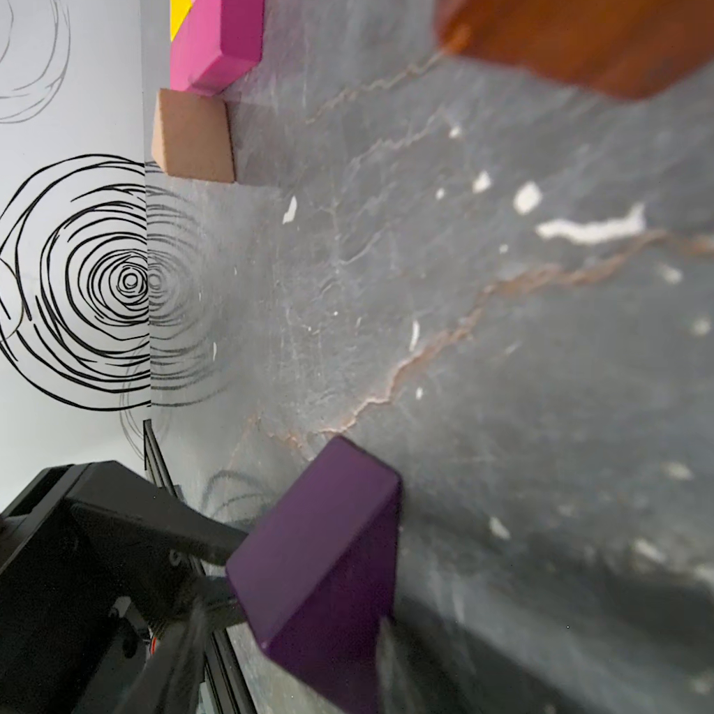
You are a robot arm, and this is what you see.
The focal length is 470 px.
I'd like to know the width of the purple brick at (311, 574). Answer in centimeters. about 3.8 centimetres
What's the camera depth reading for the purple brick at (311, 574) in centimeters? about 9.3 centimetres
